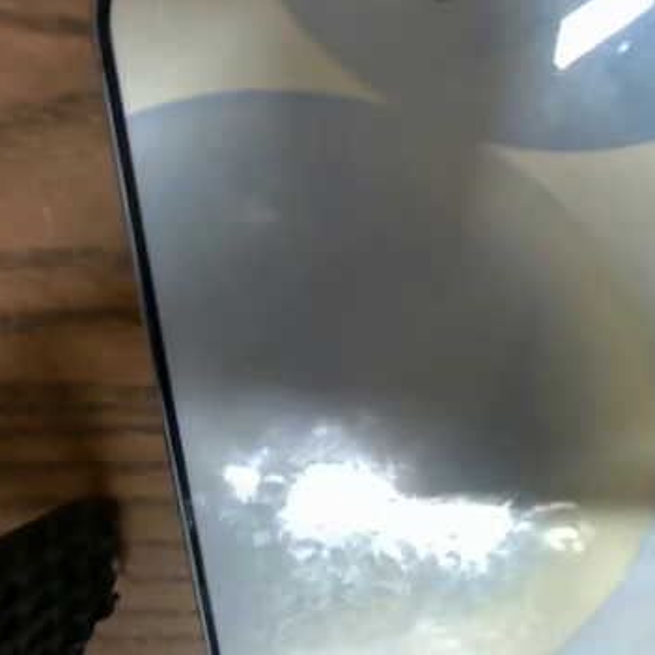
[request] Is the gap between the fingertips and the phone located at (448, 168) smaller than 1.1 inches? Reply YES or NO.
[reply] NO
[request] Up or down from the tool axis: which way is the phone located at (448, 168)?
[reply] up
